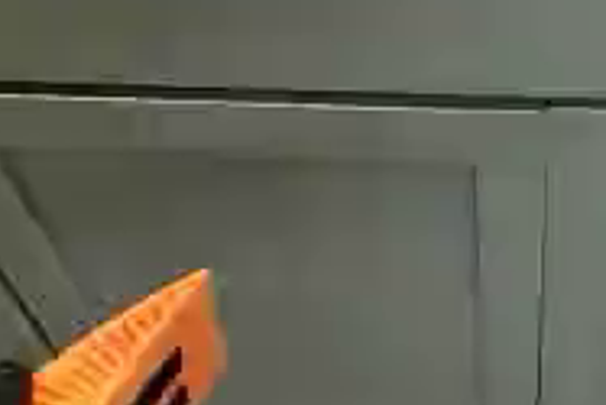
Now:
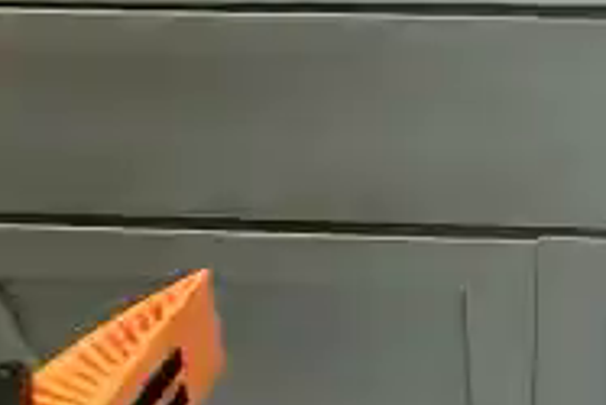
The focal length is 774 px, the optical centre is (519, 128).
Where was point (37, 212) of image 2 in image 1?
[39, 79]
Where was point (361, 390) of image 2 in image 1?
[370, 266]
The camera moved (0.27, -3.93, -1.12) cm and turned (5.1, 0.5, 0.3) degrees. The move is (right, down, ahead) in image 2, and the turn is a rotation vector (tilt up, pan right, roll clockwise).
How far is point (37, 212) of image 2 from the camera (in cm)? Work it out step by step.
Match in image 1: (39, 79)
Lens distortion: small
Corrected for the turn = (39, 79) rotated by (-5.1, -0.5, -0.3) degrees = (30, 150)
Parallax in y = 150 - 212 = -62 px
Pixels from centre = 150 - 128 = 22 px
Depth = (focal length * move down - pixels from centre * move ahead) / parallax = (774 * (-3.93) - 22 * (-1.12)) / (-62) = (-3041.82 - (-24.64)) / (-62) = -3017.18 / (-62) = 48.7 cm
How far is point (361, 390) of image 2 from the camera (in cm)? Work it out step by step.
Match in image 1: (370, 266)
Lens distortion: small
Corrected for the turn = (370, 266) rotated by (-5.1, -0.5, -0.3) degrees = (361, 340)
Parallax in y = 340 - 390 = -50 px
Pixels from centre = 340 - 128 = 212 px
Depth = (focal length * move down - pixels from centre * move ahead) / parallax = (774 * (-3.93) - 212 * (-1.12)) / (-50) = (-3041.82 - (-237.44)) / (-50) = -2804.38 / (-50) = 56.1 cm
